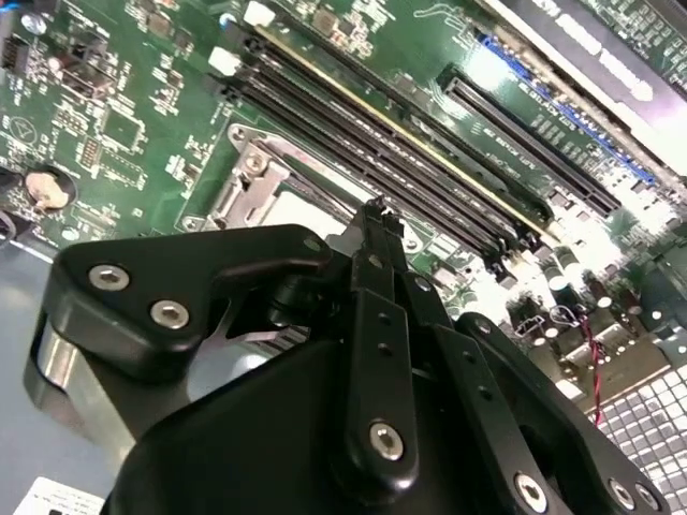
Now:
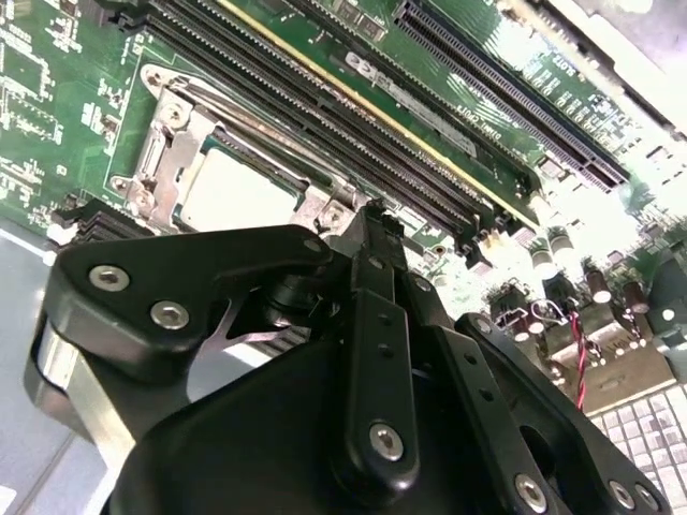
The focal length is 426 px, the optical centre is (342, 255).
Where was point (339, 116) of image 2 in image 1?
[394, 162]
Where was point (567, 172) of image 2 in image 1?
[571, 202]
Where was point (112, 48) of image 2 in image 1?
[205, 112]
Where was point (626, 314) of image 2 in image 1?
[622, 318]
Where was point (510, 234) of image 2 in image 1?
[532, 252]
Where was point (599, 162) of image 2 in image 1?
[598, 193]
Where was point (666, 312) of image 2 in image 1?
[654, 313]
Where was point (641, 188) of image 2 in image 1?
[628, 213]
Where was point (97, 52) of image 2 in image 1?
[191, 114]
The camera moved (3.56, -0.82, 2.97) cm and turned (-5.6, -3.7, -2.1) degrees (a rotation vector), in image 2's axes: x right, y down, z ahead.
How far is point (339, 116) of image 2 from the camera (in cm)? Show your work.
Same point in image 1: (394, 162)
Lens distortion: small
Corrected for the turn = (394, 162) rotated by (5.6, 3.7, 2.1) degrees = (428, 119)
Parallax in x = 428 - 339 = 89 px
Pixels from centre = 428 - 342 = 86 px
Depth = (focal length * move right - pixels from centre * move ahead) / parallax = (426 * 3.56 - 86 * 2.97) / 89 = (1516.56 - 255.42) / 89 = 1261.14 / 89 = 14.2 cm
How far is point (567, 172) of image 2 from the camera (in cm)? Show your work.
Same point in image 1: (571, 202)
Lens distortion: small
Corrected for the turn = (571, 202) rotated by (5.6, 3.7, 2.1) degrees = (615, 166)
Parallax in x = 615 - 567 = 48 px
Pixels from centre = 615 - 342 = 273 px
Depth = (focal length * move right - pixels from centre * move ahead) / parallax = (426 * 3.56 - 273 * 2.97) / 48 = (1516.56 - 810.81) / 48 = 705.75 / 48 = 14.7 cm
